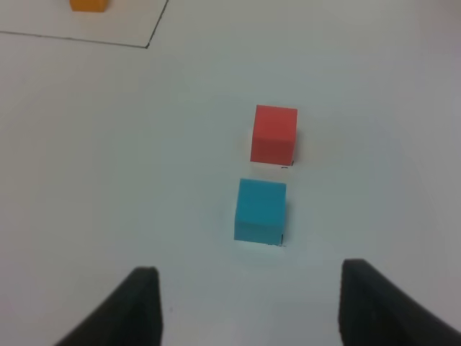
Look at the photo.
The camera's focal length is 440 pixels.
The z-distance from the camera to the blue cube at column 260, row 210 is 36.8 centimetres.
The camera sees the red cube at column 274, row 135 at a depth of 41.0 centimetres.
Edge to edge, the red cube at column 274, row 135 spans 4.1 centimetres.
